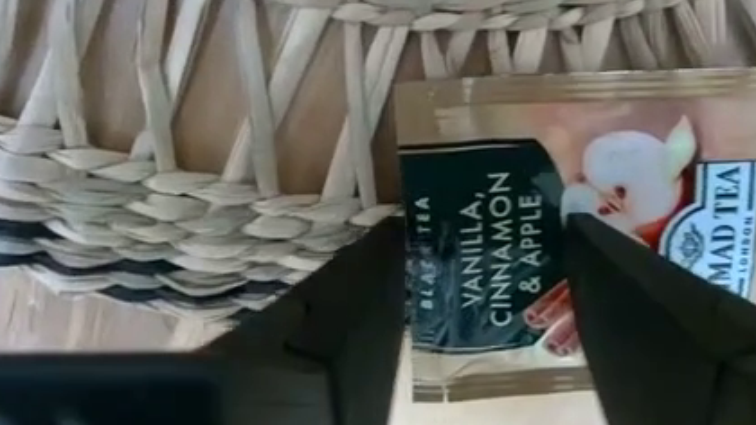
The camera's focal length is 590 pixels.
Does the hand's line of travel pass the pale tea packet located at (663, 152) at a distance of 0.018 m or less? no
